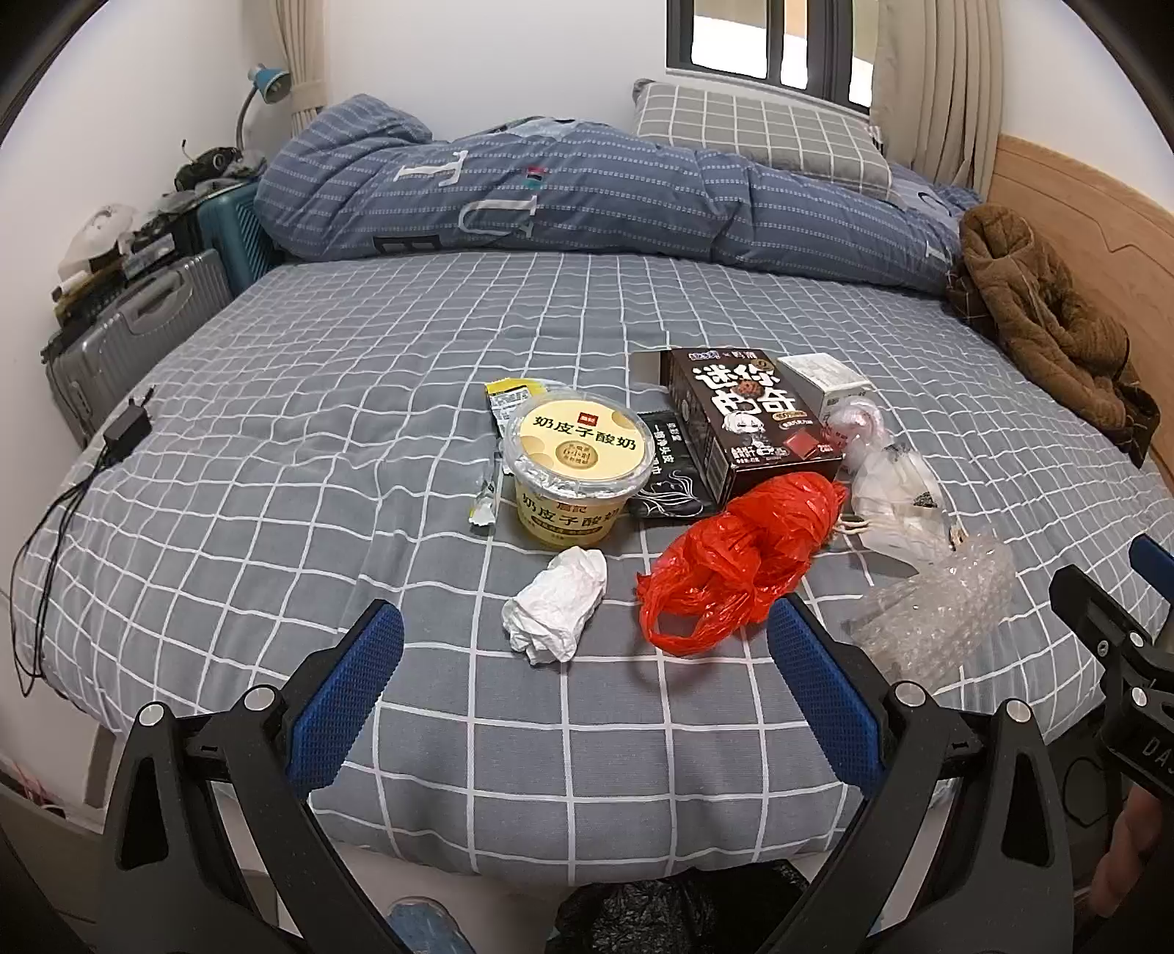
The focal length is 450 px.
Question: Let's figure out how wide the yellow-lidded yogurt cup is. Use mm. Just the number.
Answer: 83

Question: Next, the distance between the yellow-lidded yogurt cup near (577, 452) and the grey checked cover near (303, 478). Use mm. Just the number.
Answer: 222

